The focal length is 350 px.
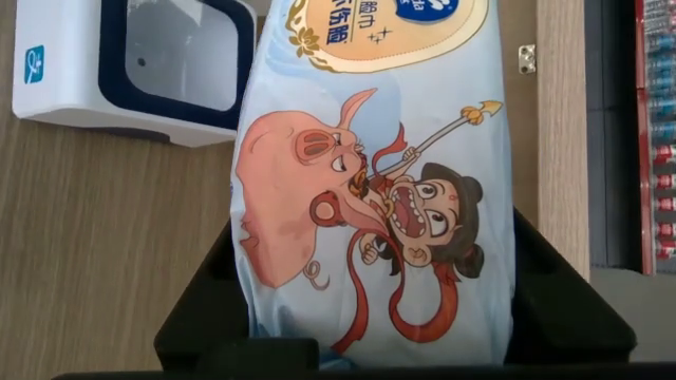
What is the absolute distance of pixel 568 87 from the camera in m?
0.20

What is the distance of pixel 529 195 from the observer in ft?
0.69

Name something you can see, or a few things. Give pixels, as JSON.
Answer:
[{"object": "pack", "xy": [370, 190]}, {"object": "scanner", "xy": [158, 63]}]

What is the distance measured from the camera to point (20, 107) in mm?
183

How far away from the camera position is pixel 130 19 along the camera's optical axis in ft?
0.58

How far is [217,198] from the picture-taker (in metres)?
0.31

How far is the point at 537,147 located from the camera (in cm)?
21.2

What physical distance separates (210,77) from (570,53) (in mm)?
221

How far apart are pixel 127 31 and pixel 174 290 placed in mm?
191

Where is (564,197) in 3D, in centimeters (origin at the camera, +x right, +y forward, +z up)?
(13.3, 20.0, -0.4)

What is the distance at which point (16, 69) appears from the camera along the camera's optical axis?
0.18 m

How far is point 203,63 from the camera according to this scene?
0.22 metres

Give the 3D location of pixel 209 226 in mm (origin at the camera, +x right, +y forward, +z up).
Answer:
(-111, 303, -32)
